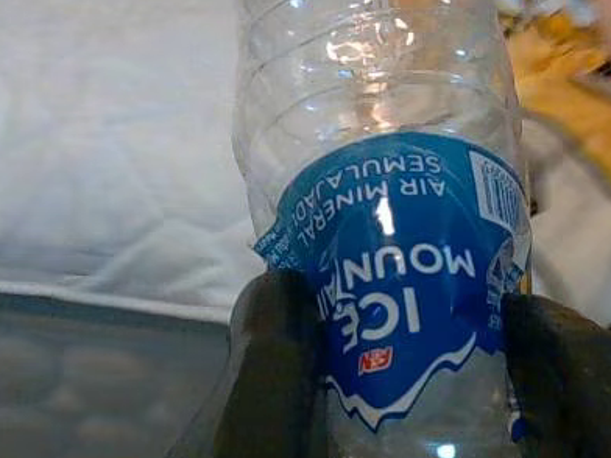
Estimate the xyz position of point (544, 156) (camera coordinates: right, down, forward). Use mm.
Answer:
(153, -46, 398)

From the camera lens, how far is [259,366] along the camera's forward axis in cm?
7.1

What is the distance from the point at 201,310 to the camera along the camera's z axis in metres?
0.411

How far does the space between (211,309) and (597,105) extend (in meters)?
0.297

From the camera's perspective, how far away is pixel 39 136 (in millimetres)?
473

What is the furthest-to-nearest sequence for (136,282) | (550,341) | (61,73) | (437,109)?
(61,73)
(136,282)
(437,109)
(550,341)

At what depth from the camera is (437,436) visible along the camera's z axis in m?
0.083

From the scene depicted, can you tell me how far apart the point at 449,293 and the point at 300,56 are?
2.47 inches

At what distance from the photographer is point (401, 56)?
0.120m

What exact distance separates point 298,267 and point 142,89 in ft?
1.500

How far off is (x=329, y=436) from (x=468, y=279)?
29 mm

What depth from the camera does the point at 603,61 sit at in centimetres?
49.0

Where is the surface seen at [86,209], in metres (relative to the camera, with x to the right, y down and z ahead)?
(-0.142, -0.012, 0.431)

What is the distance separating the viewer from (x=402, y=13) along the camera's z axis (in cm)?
12.5

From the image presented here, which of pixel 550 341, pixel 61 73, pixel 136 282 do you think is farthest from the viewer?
pixel 61 73

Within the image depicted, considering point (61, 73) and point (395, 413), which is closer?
point (395, 413)

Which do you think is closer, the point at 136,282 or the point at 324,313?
the point at 324,313

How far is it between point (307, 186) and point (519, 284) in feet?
0.120

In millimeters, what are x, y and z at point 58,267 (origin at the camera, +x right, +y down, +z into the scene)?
(-157, 25, 422)

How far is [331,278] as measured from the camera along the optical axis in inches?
3.61

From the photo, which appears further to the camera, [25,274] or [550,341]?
[25,274]

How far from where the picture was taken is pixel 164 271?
0.414 metres

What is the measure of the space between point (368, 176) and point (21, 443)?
1.663 ft
